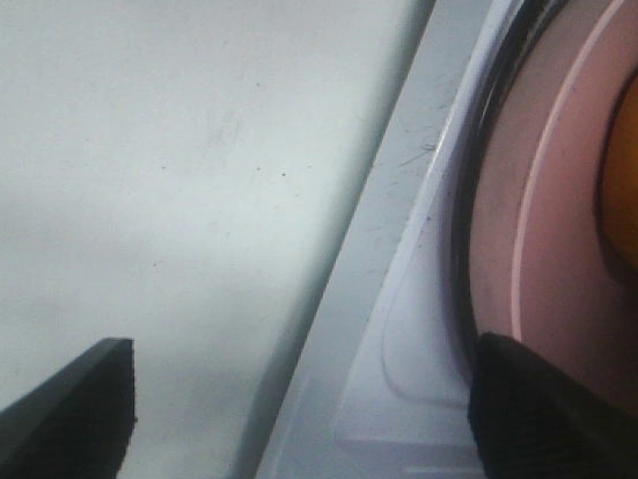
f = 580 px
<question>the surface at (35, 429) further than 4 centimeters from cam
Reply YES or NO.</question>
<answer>YES</answer>
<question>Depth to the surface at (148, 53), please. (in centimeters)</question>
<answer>about 17.8 centimeters</answer>
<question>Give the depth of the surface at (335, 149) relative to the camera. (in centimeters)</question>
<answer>about 22.7 centimeters</answer>
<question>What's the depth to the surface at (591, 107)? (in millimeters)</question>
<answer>about 226 millimeters</answer>
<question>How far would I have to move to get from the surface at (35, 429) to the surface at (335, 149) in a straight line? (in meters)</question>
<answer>about 0.165 meters</answer>
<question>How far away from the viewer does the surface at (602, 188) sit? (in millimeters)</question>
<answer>about 240 millimeters</answer>
